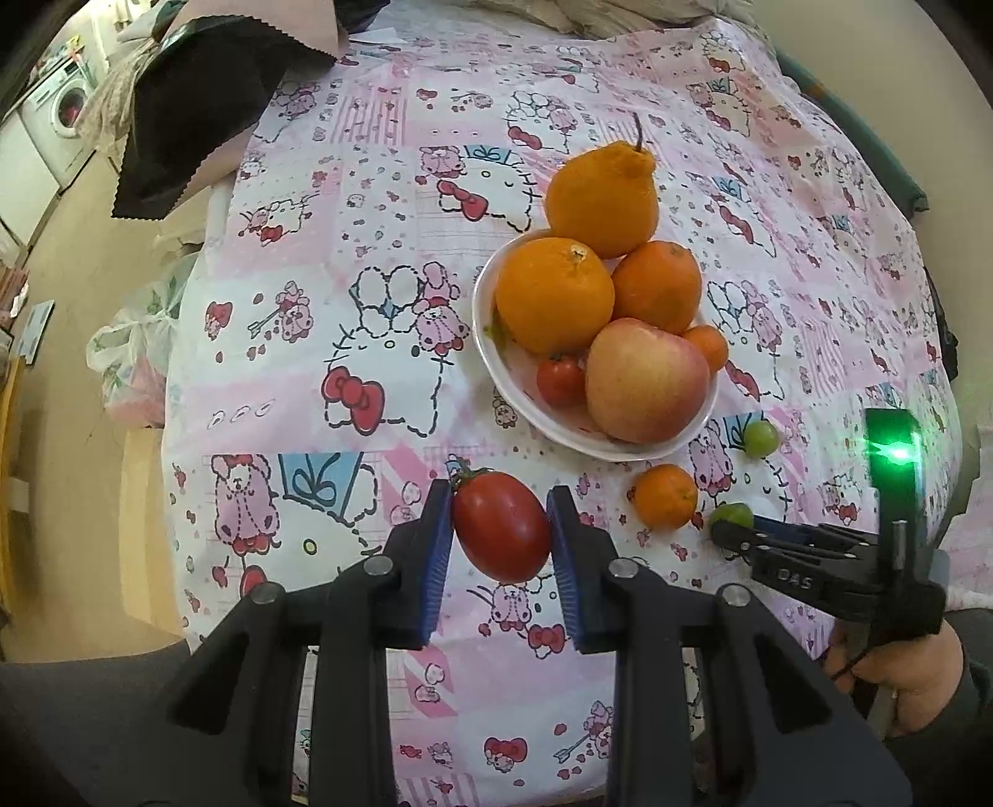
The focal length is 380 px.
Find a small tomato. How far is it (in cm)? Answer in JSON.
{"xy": [560, 382], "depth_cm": 23.5}
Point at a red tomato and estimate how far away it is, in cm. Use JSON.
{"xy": [501, 525], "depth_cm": 10.5}
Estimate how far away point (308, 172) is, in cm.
28.7
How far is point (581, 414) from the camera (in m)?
0.249
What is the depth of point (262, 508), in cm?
19.0
